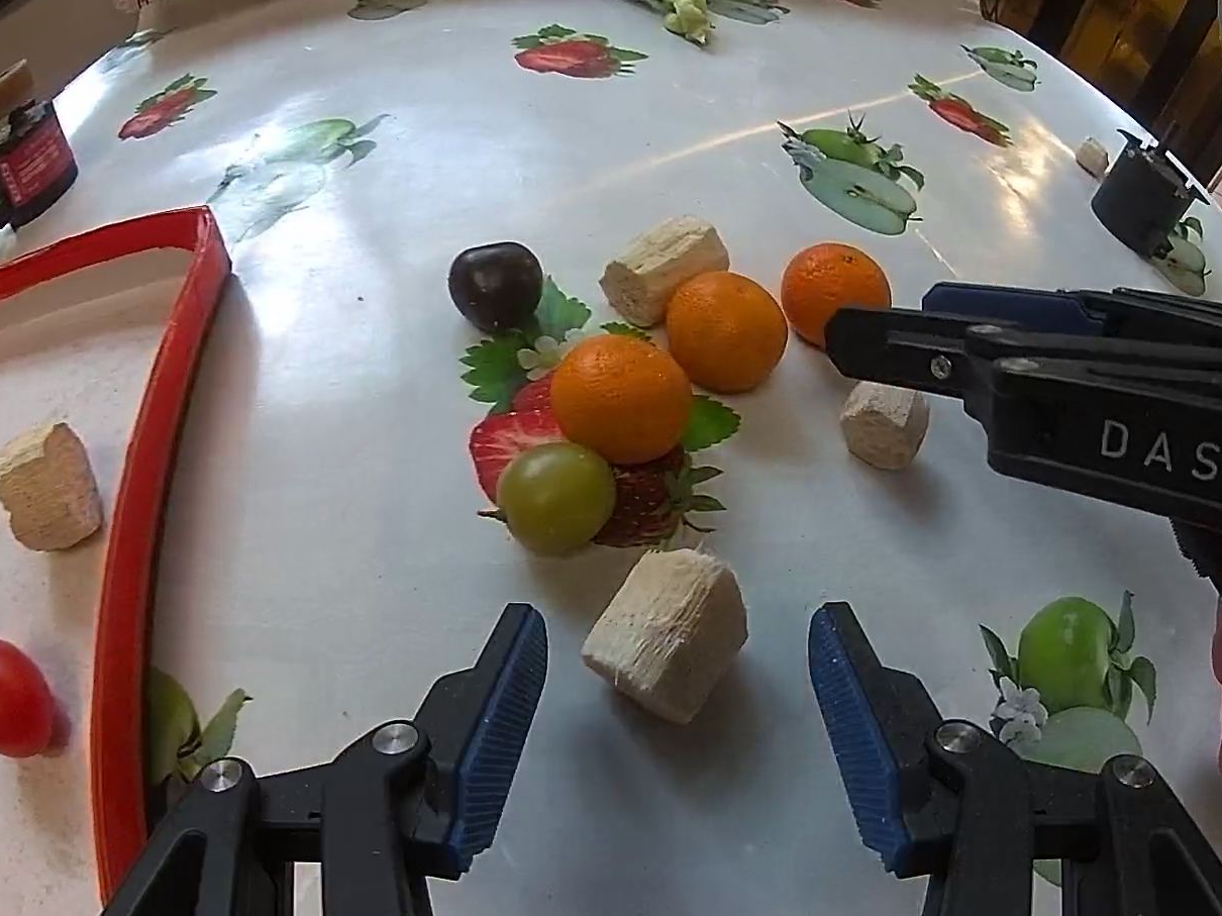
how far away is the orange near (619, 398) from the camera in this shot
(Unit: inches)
About 5.8 in from the camera.
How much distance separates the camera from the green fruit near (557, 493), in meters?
Roughly 0.138 m from the viewpoint.
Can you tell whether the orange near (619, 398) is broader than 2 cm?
yes
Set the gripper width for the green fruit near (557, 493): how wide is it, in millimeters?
That'd be about 25 mm.
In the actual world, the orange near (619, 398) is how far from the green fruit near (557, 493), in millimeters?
Straight line: 27 mm.
